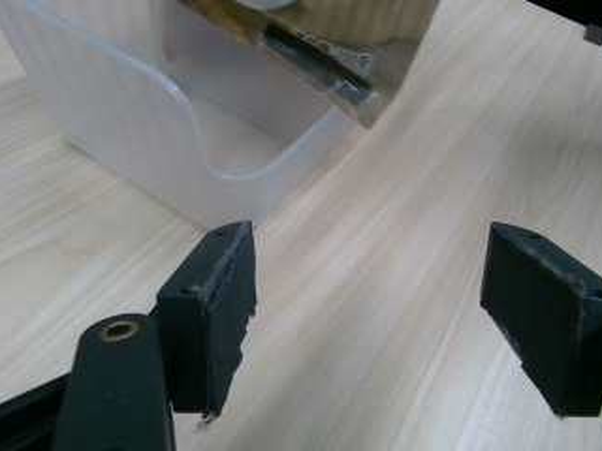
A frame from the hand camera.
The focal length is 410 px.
In this photo, of the surface at (535, 344) and the surface at (100, 153), the one closer to the camera is the surface at (535, 344).
The distance from the camera to the surface at (516, 309) is 8 cm.
The difference in camera distance, the surface at (471, 243) minus the surface at (110, 113), is 5 cm.
Of the surface at (497, 215) and the surface at (458, 108), the camera is farther from the surface at (458, 108).
Taking depth into account, the surface at (110, 113) and the surface at (100, 153) are 4 cm apart.
